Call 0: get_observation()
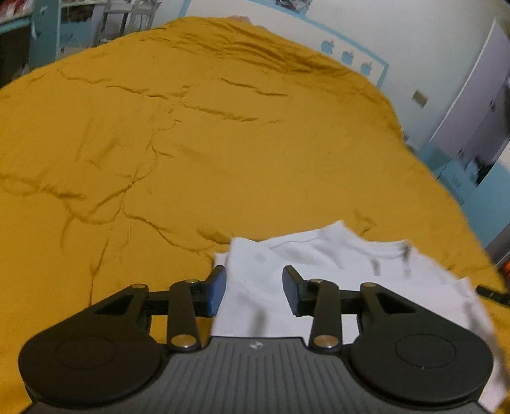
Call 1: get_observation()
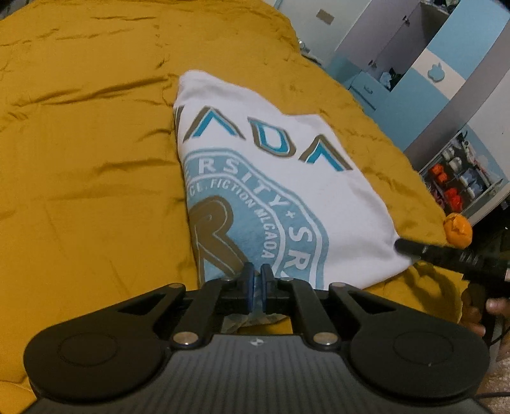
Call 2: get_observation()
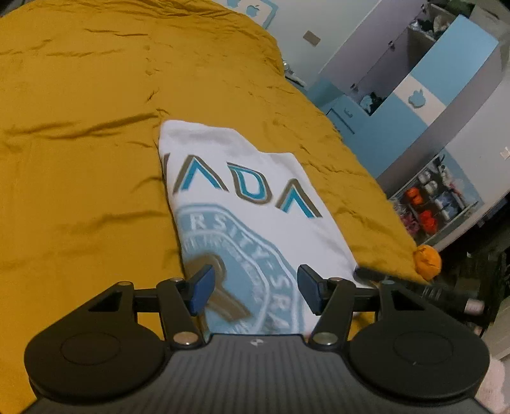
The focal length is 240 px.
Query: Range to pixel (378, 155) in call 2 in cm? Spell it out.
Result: One hundred forty-eight centimetres
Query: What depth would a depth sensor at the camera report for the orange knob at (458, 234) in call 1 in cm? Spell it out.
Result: Thirty-seven centimetres
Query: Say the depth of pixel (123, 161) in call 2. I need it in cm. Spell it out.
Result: Twenty-five centimetres
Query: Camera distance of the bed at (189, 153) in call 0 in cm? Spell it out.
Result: Thirty-four centimetres
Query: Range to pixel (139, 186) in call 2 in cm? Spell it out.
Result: Twenty-four centimetres
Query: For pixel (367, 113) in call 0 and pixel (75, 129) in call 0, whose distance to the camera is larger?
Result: Pixel (367, 113) in call 0
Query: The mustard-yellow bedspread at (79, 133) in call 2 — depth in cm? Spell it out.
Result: Twenty-three centimetres
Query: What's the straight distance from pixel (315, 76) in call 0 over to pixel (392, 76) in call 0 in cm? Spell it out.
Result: Eighty-two centimetres
